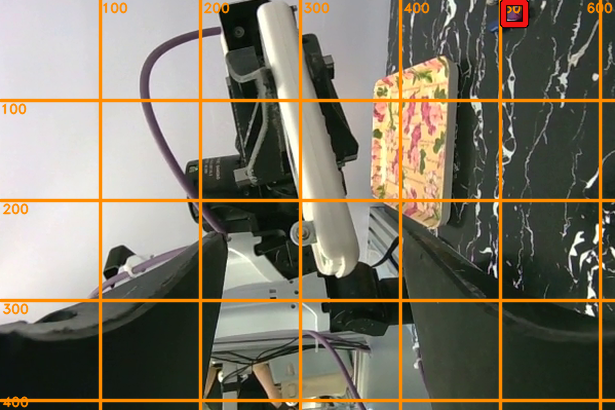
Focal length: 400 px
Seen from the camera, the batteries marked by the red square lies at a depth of 35.9 cm.
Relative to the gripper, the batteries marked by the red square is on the right.
